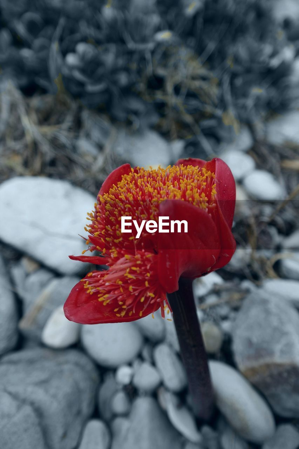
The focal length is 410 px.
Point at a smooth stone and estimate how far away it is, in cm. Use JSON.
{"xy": [241, 403], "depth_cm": 21.1}
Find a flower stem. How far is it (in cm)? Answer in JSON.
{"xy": [192, 349], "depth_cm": 18.5}
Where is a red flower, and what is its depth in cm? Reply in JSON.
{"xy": [154, 250], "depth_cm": 16.1}
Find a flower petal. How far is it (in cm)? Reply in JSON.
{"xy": [94, 309], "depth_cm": 16.2}
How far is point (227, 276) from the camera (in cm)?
28.9
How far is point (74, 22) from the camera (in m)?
0.339
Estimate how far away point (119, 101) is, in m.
0.335
